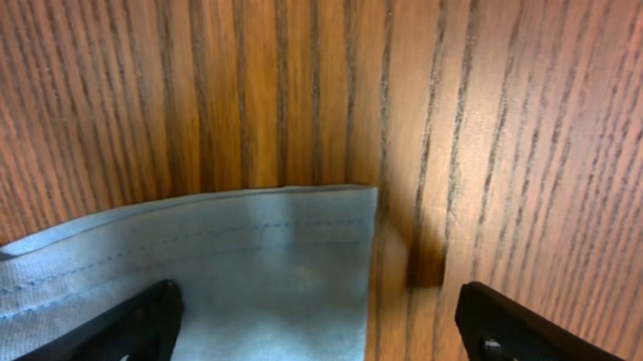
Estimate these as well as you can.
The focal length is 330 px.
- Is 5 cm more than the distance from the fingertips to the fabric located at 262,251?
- Yes.
